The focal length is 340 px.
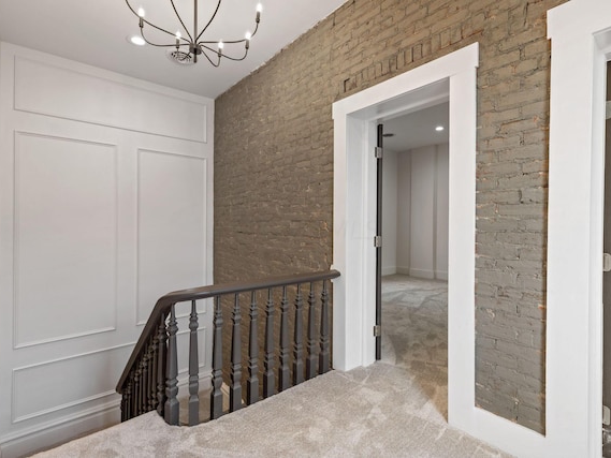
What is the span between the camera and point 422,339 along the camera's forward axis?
3.52 meters

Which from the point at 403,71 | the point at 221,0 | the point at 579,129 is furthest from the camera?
the point at 221,0

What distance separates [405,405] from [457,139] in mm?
1666

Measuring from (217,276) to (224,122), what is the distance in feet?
6.82

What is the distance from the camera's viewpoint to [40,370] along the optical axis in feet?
12.0

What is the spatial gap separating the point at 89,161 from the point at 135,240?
103cm

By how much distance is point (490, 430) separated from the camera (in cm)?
182

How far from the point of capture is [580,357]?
1.53 metres

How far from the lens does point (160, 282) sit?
4.45 m

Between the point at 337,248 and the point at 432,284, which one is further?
the point at 432,284

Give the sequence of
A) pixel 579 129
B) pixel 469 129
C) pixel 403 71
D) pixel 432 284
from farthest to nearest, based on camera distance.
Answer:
pixel 432 284, pixel 403 71, pixel 469 129, pixel 579 129

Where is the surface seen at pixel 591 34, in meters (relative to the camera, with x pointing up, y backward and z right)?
(0.84, -1.47, 1.24)

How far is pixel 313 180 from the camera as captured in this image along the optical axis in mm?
3036

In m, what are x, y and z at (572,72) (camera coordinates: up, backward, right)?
(0.70, -1.52, 1.19)

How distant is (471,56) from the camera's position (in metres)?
1.87

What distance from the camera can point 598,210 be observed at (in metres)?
1.51

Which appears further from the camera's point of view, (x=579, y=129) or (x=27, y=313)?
(x=27, y=313)

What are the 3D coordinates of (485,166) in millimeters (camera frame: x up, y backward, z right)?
(333, -1827, 967)

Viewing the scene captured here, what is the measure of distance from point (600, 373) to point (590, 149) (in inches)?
39.7

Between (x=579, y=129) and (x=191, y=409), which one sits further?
(x=191, y=409)

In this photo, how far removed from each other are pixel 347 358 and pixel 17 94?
4.07 metres

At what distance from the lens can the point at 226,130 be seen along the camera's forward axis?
4.53 m

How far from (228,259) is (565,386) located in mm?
3672
